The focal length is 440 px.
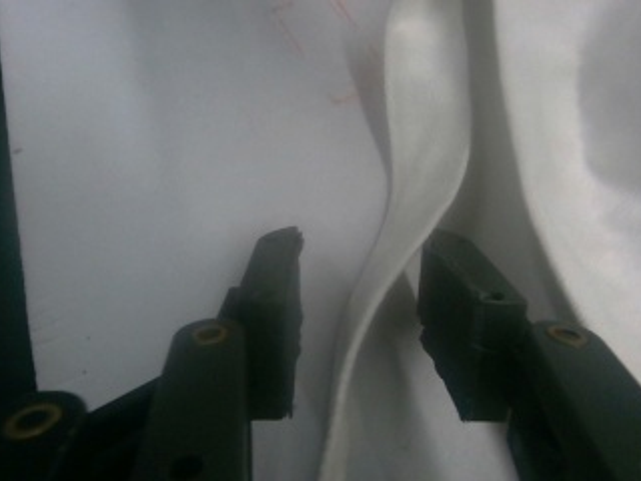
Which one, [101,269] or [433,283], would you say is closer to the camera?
[433,283]

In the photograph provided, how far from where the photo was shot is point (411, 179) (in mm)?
109

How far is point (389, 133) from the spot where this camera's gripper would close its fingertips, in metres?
0.040

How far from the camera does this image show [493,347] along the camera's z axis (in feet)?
0.236

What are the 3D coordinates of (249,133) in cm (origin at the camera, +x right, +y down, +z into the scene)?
(-2.1, -3.2, 12.9)

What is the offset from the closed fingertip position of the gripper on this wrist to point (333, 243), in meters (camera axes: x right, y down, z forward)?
(-0.006, -0.006, 0.007)

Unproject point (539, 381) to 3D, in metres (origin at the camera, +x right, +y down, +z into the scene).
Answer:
(0.031, 0.020, 0.062)

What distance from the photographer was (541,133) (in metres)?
0.107

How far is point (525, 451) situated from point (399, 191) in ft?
0.219

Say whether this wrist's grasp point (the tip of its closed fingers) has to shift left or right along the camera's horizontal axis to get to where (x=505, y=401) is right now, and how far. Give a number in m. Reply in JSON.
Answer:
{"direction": "right", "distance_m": 0.022}

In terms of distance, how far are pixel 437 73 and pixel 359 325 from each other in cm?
6.9

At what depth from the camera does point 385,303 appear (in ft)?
0.314

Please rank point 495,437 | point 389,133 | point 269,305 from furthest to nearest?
point 389,133 > point 495,437 > point 269,305

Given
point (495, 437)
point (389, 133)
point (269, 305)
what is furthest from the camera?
point (389, 133)

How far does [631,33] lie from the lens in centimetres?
9.9

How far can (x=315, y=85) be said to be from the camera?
0.137 m

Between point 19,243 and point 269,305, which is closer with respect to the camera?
point 269,305

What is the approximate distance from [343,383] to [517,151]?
71 mm

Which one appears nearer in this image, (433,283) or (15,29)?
(433,283)

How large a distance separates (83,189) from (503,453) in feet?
0.410

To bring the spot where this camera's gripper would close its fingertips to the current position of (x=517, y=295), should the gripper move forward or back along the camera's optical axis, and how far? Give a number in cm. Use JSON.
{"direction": "back", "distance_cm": 4.0}

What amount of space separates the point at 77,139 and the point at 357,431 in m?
0.109

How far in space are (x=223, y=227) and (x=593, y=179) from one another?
0.096 metres

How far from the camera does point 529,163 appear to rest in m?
0.107

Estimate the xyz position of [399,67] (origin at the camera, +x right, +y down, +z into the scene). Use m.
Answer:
(0.022, -0.047, 0.119)

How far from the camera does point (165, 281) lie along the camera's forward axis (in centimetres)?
11.2

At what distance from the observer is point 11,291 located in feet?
0.355
